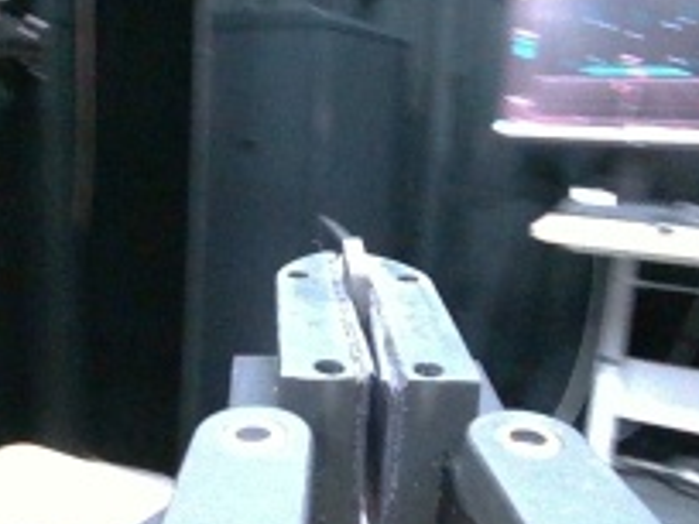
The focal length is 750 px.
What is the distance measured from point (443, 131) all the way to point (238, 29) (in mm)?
728

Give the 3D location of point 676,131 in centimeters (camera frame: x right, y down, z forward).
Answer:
(69.4, -27.8, 165.7)

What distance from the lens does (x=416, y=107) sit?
212.2 centimetres

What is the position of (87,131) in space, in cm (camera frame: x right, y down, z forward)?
(-54.4, -27.0, 150.2)

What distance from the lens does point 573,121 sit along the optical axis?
173.2cm

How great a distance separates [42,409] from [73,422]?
0.245 feet

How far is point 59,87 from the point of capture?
4.682 feet

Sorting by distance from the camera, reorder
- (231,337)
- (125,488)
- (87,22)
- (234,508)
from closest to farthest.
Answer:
(234,508) < (125,488) < (87,22) < (231,337)

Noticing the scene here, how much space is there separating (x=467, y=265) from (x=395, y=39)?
0.65 metres

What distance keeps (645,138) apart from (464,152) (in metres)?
0.52

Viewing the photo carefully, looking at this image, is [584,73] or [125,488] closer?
[125,488]

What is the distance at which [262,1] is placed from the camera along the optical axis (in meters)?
2.27

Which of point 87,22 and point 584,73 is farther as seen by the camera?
point 584,73

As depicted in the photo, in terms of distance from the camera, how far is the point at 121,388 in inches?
64.59

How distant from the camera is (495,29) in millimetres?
2004

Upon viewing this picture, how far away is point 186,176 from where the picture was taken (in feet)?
4.86

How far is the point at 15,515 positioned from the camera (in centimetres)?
60.2
